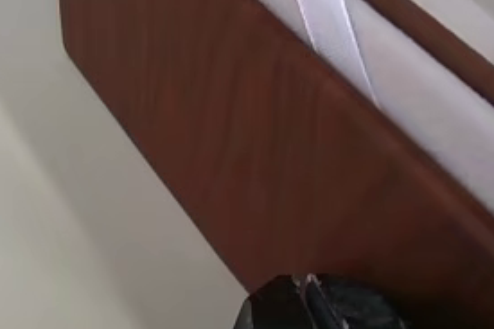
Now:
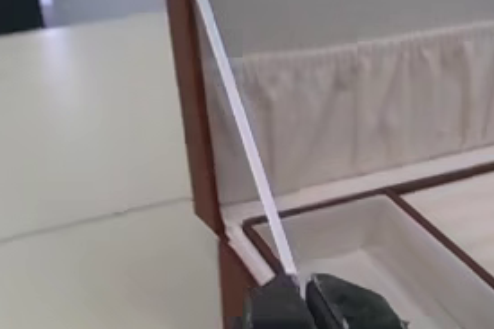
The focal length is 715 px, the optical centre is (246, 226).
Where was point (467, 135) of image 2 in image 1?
out of view
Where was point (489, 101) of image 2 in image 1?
out of view
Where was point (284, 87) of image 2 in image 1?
out of view
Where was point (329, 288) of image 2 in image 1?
on the gripper
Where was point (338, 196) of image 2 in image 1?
out of view
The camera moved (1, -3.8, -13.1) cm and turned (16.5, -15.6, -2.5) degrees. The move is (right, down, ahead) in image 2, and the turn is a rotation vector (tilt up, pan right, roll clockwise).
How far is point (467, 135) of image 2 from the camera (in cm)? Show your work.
Match in image 1: out of view, so can't triangulate
Estimated depth ~ 34.0 cm
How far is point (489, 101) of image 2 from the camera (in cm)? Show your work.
Match in image 1: out of view, so can't triangulate
Estimated depth ~ 33.9 cm
